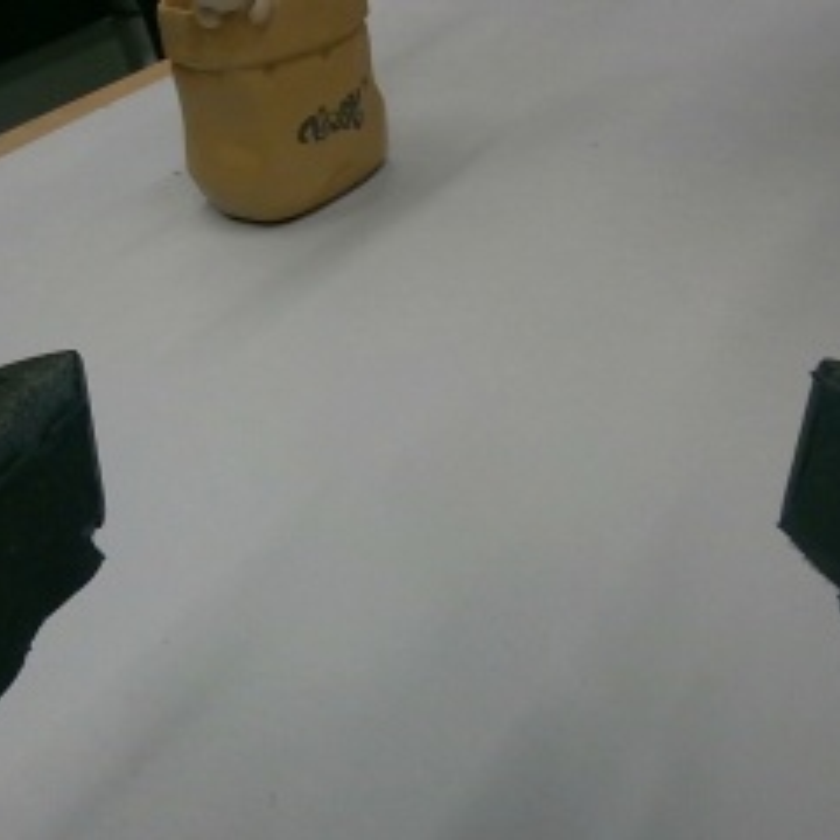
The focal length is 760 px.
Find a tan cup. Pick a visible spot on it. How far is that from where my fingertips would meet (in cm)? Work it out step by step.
Where the fingertips would meet: pixel (457, 463), depth ≈ 11.2 cm
Tan cup: pixel (278, 89), depth ≈ 26.9 cm
Forward = object depth - fingertip depth = 26.9 - 11.2 = 15.7 cm
Right of the fingertips ≈ -4.9 cm
Down from the fingertips ≈ -12.4 cm
Distance = √(forward² + right² + down²) = √(15.7² + (-4.9)² + (-12.4)²) = 20.6 cm
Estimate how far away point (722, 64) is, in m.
0.358
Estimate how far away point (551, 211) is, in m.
0.281
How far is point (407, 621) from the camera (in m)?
0.163
